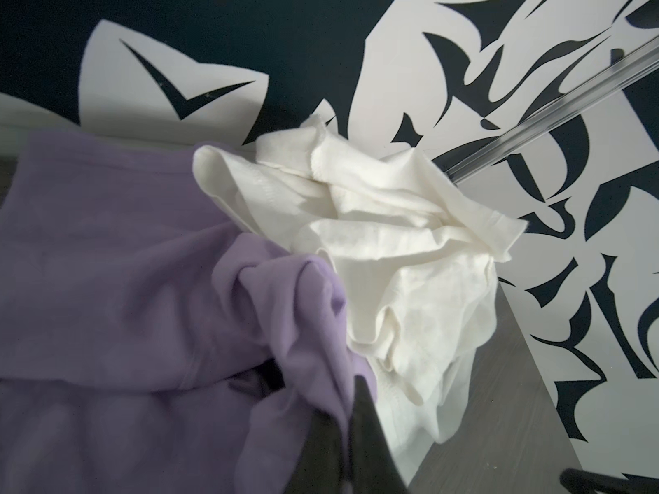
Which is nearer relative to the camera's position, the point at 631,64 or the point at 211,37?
the point at 211,37

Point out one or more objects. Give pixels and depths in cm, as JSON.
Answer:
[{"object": "lavender cloth", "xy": [108, 256], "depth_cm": 15.4}]

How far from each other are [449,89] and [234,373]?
0.373 meters

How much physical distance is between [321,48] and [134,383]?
0.804 ft

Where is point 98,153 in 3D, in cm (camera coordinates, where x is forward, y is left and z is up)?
(17.8, 14.5, 5.5)

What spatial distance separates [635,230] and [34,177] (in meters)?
0.764

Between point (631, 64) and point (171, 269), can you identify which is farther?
point (631, 64)

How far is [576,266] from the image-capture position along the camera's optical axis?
0.528 m

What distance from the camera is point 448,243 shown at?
0.192 m

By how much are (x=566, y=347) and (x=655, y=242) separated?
239 mm

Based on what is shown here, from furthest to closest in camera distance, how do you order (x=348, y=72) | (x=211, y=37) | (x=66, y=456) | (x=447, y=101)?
(x=447, y=101), (x=348, y=72), (x=211, y=37), (x=66, y=456)

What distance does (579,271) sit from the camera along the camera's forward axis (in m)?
0.526

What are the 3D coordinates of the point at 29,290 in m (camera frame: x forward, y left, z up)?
(0.135, 0.138, -0.018)

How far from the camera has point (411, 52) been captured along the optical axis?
25.8 cm

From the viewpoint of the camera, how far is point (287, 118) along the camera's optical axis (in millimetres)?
278

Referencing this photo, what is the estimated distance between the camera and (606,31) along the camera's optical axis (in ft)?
1.121

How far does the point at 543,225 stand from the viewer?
0.556 metres

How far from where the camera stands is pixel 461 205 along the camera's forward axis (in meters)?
0.196
